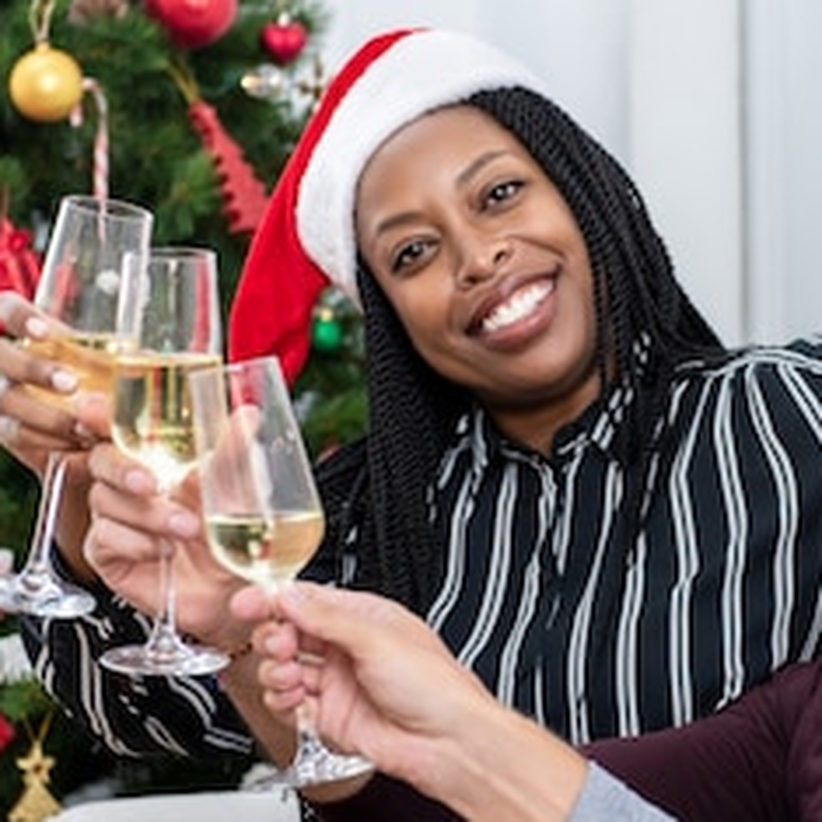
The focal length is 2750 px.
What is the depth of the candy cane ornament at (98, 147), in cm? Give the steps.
Opposite edges: (90, 78), (90, 195)
Real span ≈ 14.9 cm
Span in pixels = 195 - 78 = 117 px
Distance = focal length × real span / span in pixels = 2750 × 14.9 / 117 = 350.2 cm
